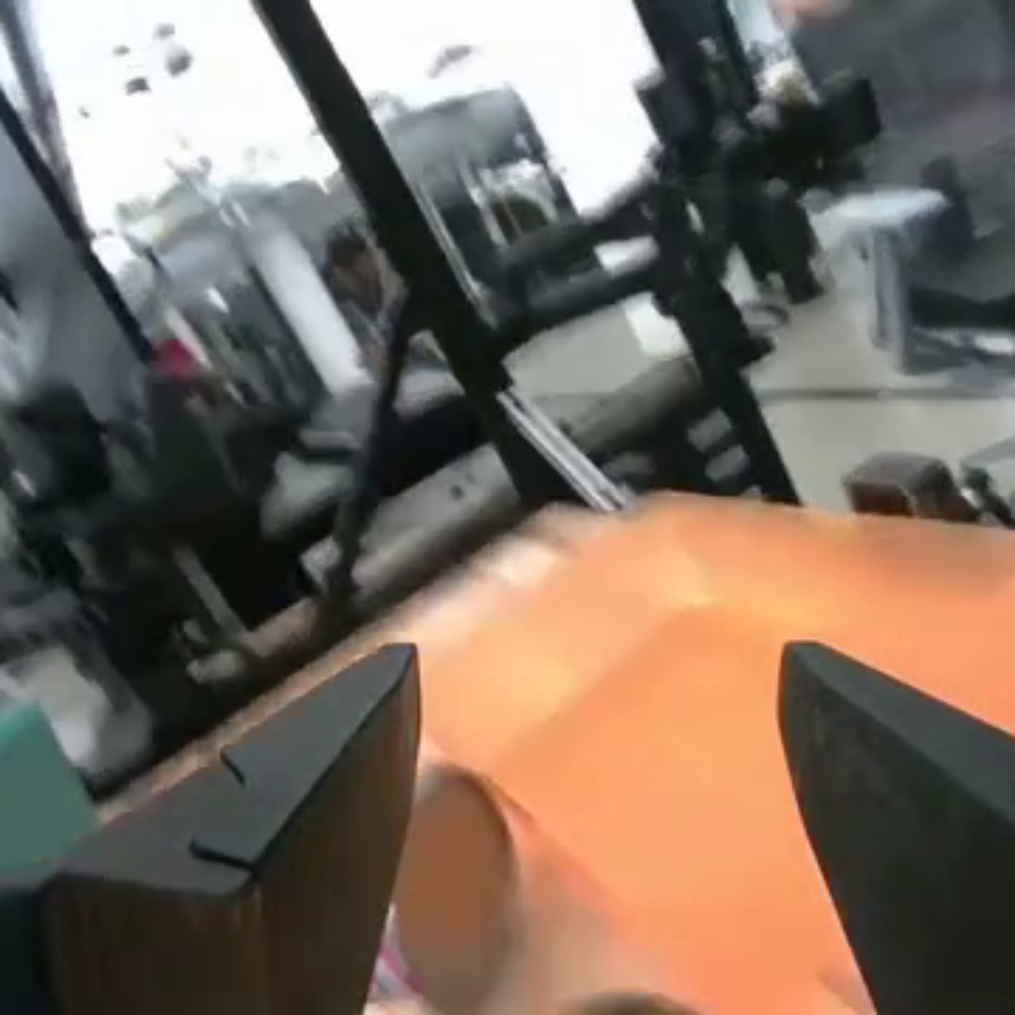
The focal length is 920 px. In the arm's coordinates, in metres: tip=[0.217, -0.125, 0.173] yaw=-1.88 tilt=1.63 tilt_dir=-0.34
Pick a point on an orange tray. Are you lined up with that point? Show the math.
Orange tray: at (697, 720)
Going straight down, the gripper lands: below the image
Offset right in the image ≈ -0.011 m
Offset up in the image ≈ 0.276 m
Image right, in the arm's axes = (cos(yaw), sin(yaw)) = (cos(-1.88), sin(-1.88)) = (-0.304, -0.953)
Image up, in the arm's axes = (-sin(yaw), cos(yaw)) = (0.953, -0.304)
Move = offset right × image right + offset up × image up = -0.011 × (-0.304, -0.953) + 0.276 × (0.953, -0.304) = (0.266, -0.073) m
New position = tip + move = (0.217, -0.125) + (0.266, -0.073) = (0.483, -0.198) m
Distance to move = √(0.266² + (-0.073)²) = 0.276 m
Lined up (within 0.02 m)? 0.276 ≥ 0.02, so no
